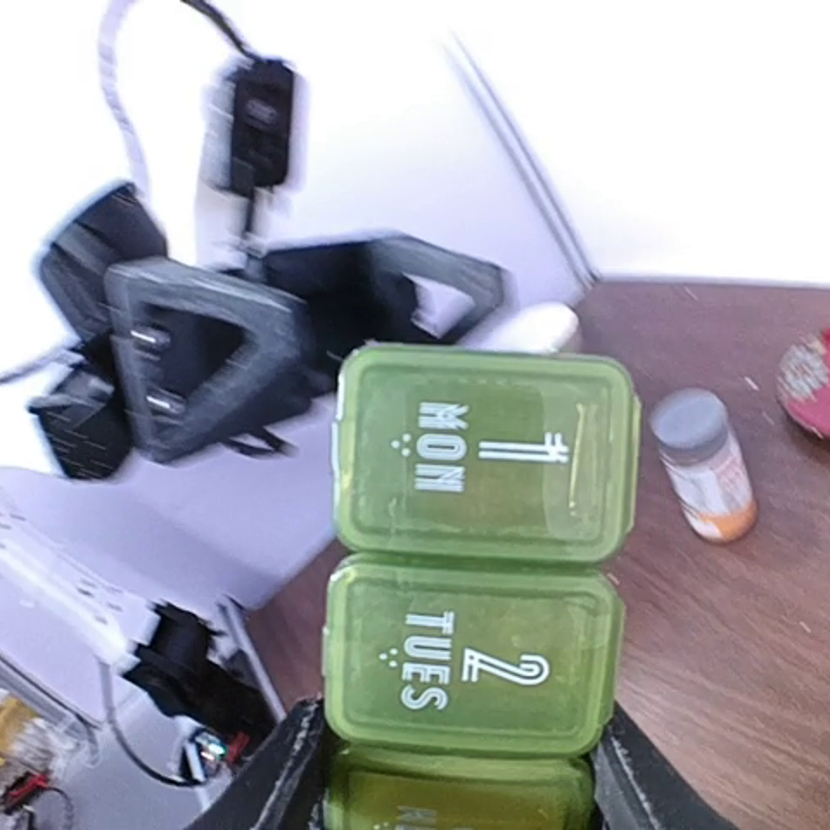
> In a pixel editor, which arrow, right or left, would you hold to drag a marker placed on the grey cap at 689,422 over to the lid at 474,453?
left
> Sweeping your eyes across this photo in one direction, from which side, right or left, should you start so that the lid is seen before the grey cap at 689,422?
left
